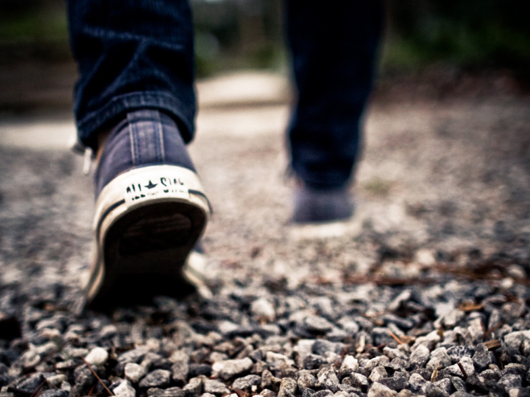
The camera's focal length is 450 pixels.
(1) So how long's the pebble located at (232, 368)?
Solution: 3.1 cm
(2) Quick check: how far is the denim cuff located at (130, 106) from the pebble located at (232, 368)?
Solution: 20.3 cm
